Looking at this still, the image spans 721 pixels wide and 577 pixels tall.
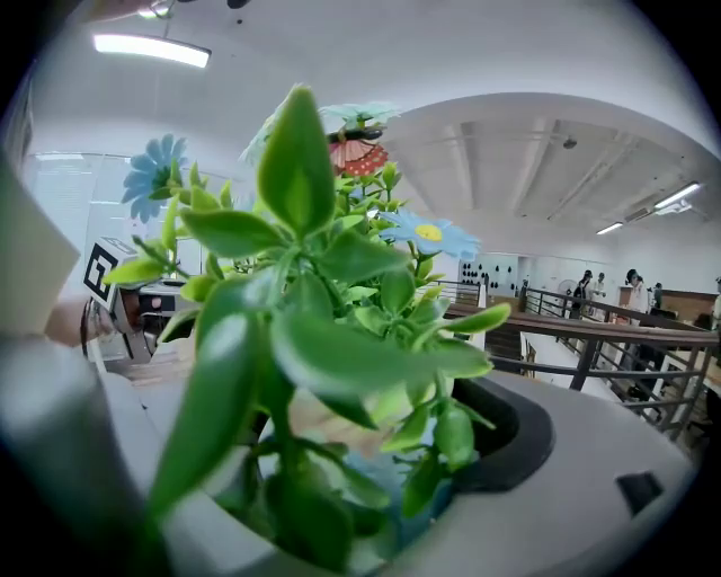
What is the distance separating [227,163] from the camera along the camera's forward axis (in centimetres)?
174.6

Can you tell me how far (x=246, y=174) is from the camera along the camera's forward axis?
1998mm

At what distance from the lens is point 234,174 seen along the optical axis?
1.87m
